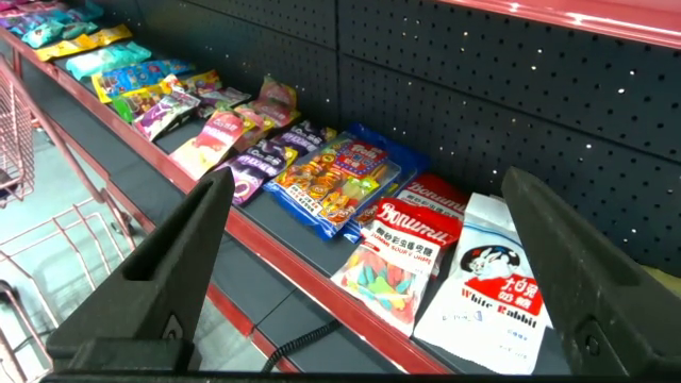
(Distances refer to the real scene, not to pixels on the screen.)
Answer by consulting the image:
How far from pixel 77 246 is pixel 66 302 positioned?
0.207 meters

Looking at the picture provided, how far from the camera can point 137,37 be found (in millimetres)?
1185

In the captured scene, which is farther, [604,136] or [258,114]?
[258,114]

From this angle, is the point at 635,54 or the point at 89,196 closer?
the point at 635,54

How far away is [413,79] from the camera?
57.5 cm

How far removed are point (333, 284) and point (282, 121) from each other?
0.407 meters

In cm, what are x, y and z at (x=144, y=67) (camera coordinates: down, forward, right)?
(-33.9, 93.6, -52.9)

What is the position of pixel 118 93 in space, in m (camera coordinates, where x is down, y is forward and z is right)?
(-0.247, 0.857, -0.548)

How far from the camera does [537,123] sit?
48.7 centimetres

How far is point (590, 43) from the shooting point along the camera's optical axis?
0.402m

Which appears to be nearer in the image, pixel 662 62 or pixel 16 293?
pixel 662 62

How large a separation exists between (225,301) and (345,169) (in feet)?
1.818

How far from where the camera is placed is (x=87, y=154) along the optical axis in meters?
1.337

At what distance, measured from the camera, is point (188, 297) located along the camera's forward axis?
90 millimetres

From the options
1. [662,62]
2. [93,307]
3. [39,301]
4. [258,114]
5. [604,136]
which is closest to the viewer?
[93,307]

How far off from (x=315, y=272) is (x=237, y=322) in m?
0.510

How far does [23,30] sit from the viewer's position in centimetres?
120.5

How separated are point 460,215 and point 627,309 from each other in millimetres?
491

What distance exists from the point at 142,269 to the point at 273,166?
573 millimetres

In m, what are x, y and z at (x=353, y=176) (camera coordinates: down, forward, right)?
(-0.029, 0.593, 0.021)

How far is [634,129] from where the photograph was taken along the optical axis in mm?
419

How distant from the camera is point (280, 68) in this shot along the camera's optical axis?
2.576ft

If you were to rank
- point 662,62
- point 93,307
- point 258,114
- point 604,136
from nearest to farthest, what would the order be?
point 93,307 → point 662,62 → point 604,136 → point 258,114
